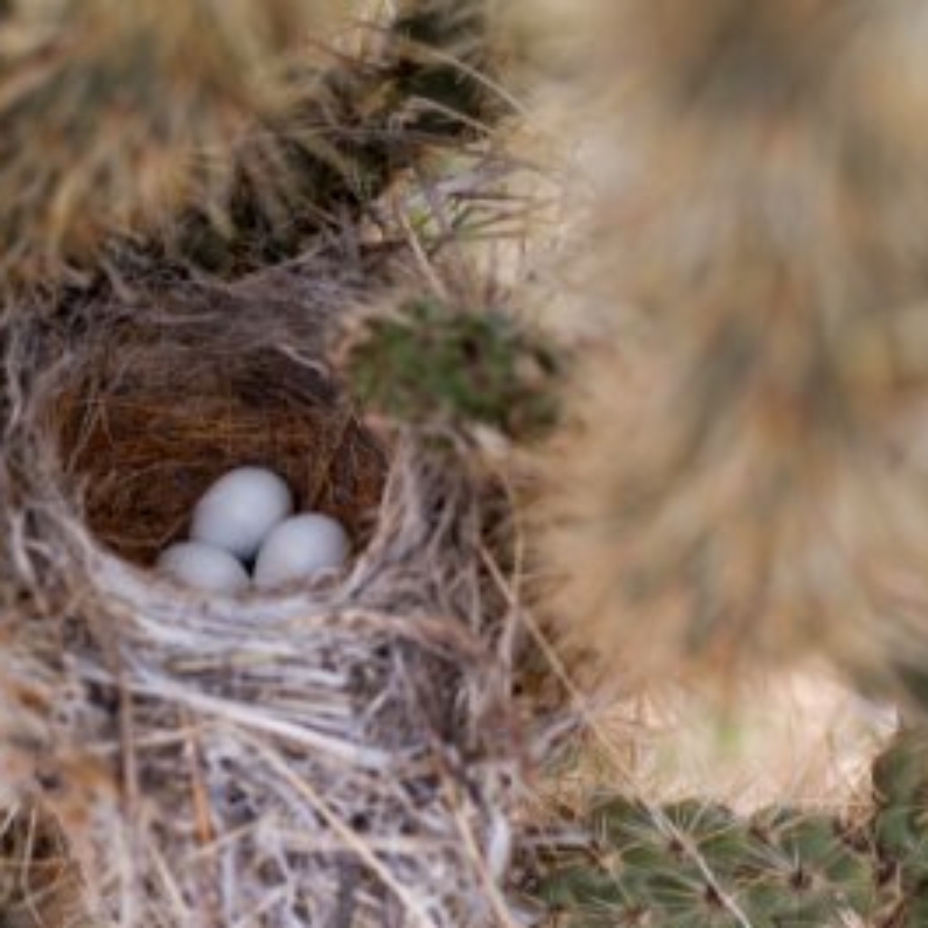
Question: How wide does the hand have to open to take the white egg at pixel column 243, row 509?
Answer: 1.4 cm.

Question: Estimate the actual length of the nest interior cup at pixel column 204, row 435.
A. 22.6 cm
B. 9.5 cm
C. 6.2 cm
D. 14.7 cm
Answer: C

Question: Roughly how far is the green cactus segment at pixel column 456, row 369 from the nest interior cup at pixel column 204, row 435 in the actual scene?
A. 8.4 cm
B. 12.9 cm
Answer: B

